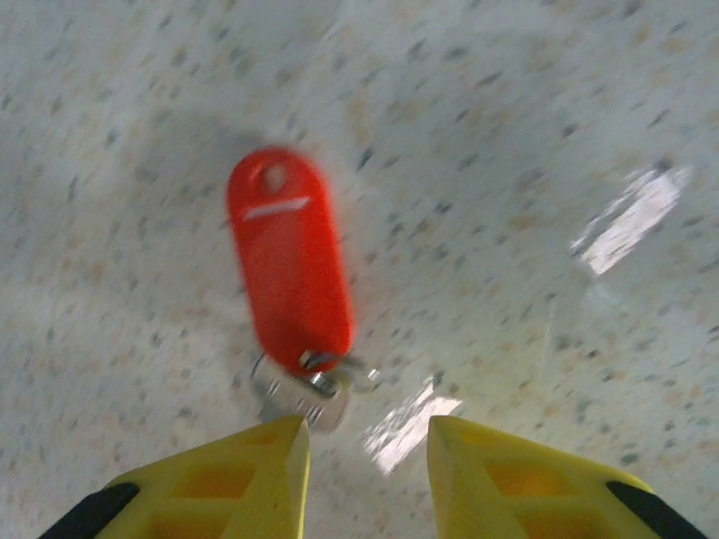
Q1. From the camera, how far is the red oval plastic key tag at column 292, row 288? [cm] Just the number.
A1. 9.4

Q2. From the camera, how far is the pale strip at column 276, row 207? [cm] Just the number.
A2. 8.9

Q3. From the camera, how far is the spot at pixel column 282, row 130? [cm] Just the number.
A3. 8.8

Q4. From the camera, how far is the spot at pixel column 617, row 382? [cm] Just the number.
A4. 9.1

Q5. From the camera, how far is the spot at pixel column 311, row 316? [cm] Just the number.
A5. 9.5

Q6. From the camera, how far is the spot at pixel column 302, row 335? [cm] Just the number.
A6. 9.7

